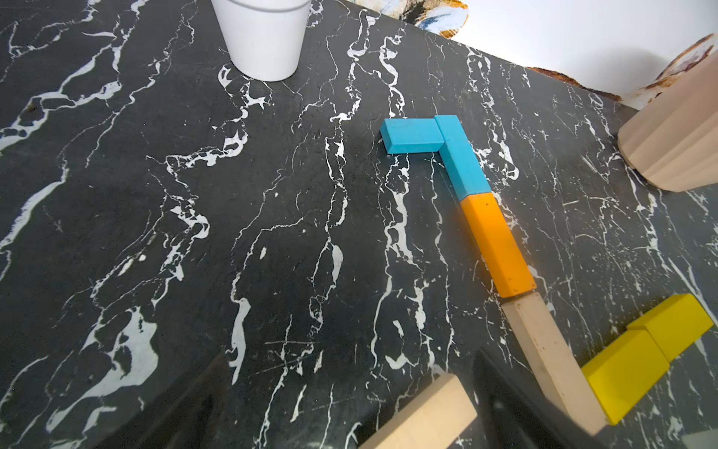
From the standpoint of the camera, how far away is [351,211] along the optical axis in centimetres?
21.2

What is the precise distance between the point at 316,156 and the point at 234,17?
0.114 metres

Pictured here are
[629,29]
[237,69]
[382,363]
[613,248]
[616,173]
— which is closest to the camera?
[382,363]

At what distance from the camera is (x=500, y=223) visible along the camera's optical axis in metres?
0.224

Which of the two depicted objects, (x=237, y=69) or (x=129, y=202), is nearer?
(x=129, y=202)

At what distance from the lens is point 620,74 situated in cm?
40.3

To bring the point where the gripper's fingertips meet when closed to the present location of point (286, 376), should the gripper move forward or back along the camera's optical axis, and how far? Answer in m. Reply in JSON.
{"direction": "forward", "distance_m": 0.060}

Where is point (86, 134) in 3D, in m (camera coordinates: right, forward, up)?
(-0.196, 0.185, 0.058)

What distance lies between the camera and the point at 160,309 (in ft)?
0.506

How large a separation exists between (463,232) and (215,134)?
23.1 centimetres

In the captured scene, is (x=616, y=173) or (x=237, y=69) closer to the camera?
(x=237, y=69)

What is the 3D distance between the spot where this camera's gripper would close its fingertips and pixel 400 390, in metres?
0.098

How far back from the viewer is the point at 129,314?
5.89 inches

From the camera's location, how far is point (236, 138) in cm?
21.4

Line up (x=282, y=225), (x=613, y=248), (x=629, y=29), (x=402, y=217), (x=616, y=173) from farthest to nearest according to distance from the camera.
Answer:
1. (x=629, y=29)
2. (x=616, y=173)
3. (x=613, y=248)
4. (x=402, y=217)
5. (x=282, y=225)

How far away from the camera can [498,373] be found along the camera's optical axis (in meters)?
0.082

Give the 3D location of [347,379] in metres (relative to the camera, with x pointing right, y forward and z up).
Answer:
(-0.003, 0.163, -0.098)

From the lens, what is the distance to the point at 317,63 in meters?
0.275

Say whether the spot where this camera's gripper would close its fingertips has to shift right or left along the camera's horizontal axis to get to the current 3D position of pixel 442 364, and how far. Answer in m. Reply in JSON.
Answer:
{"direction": "right", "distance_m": 0.065}

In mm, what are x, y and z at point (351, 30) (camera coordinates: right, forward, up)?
(0, 313, 219)

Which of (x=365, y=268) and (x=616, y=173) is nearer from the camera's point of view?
(x=365, y=268)

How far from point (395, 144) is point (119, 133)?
22.2 cm

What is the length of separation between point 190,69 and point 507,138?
0.342 meters

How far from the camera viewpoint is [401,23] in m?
0.346

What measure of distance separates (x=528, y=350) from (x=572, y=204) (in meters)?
0.177

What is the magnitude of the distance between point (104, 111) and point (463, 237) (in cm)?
31.1

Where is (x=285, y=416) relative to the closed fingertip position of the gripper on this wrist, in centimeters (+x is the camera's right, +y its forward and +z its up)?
(-3.9, 5.3, -5.9)
